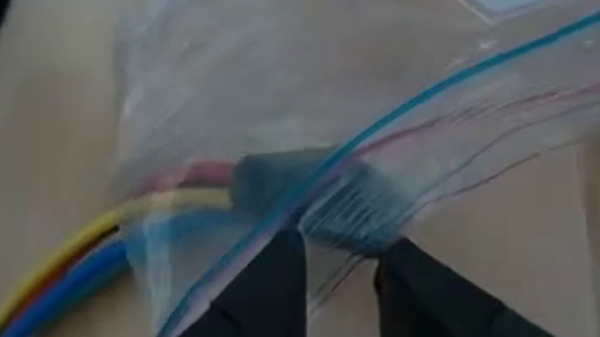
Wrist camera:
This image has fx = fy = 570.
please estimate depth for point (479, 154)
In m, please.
0.142
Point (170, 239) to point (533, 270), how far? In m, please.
0.095
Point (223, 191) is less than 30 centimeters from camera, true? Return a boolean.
True
